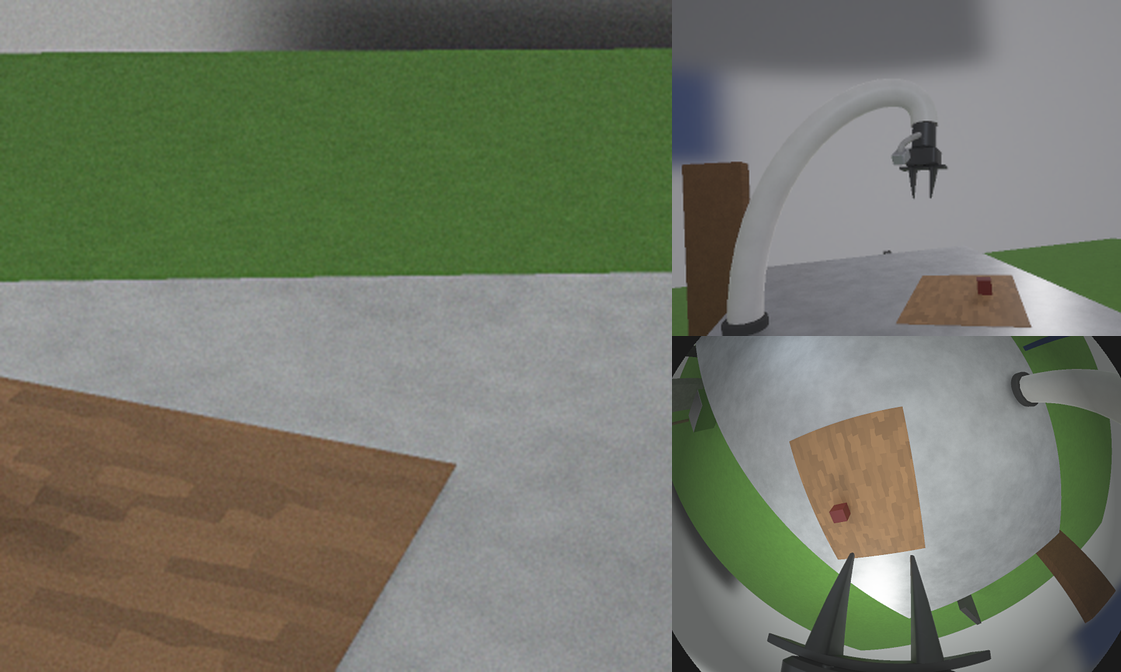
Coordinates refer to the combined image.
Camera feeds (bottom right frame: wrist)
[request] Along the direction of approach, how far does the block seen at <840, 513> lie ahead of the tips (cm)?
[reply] 17.9cm
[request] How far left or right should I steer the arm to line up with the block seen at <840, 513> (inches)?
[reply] Left: 4.4in
